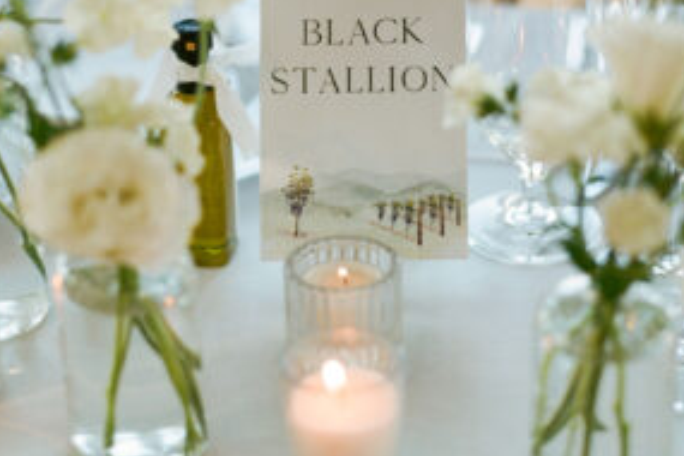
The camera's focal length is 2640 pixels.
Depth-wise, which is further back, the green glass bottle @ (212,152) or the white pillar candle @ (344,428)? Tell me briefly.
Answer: The green glass bottle, it's more distant.
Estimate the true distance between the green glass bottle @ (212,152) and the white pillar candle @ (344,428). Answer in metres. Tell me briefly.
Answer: About 0.21 metres apart.
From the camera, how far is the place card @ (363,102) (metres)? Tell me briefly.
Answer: Estimated at 1.25 metres.
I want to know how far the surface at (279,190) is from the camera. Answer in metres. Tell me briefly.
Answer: Close to 1.26 metres.
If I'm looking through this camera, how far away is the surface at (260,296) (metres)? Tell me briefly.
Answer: It's roughly 1.26 metres from the lens.
